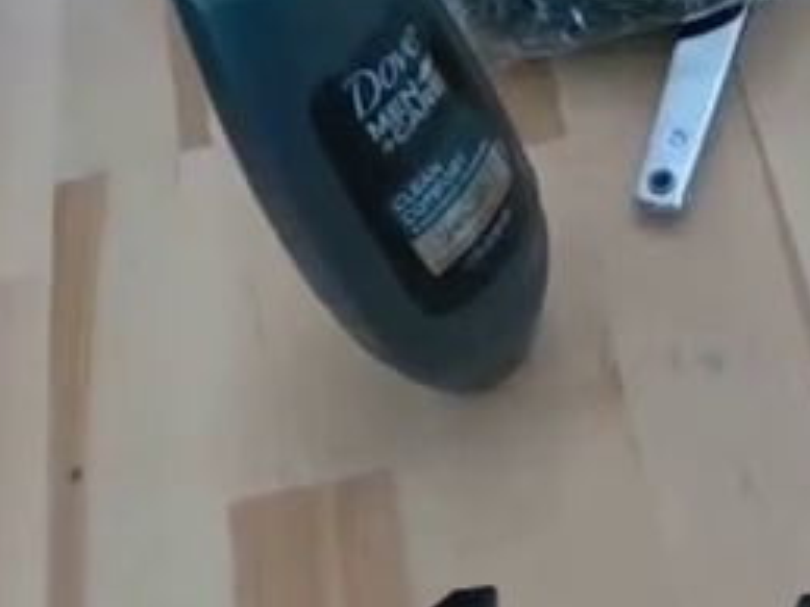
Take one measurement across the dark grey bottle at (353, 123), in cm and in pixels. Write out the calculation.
Actual span ~ 4.1 cm
Edges: (251, 179), (474, 59)
Span in pixels = sqrt((474 - 251)**2 + (179 - 59)**2) = 253 px
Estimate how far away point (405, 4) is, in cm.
14.6
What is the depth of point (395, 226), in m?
0.163
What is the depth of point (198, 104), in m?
0.267
